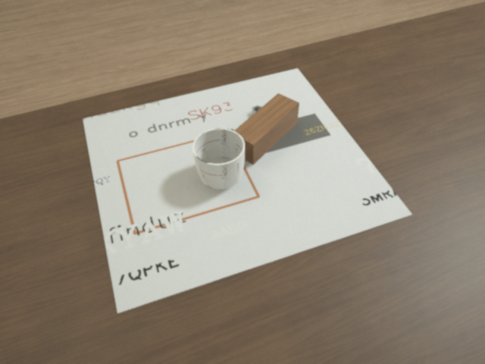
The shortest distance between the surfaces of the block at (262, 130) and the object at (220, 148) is 0.6 centimeters.
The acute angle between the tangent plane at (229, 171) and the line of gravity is 2 deg.
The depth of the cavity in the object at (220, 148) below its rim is 4.4 centimeters.
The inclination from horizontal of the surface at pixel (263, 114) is 0 deg.
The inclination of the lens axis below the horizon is 49 deg.
